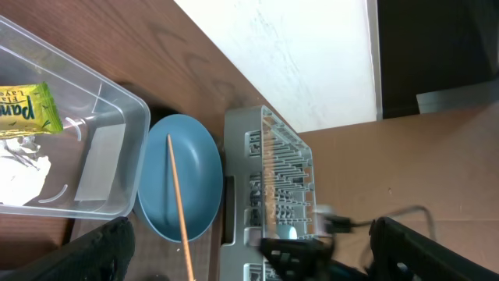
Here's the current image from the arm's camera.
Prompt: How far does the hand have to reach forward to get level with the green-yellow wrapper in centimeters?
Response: 14.6

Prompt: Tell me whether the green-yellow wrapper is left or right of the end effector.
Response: left

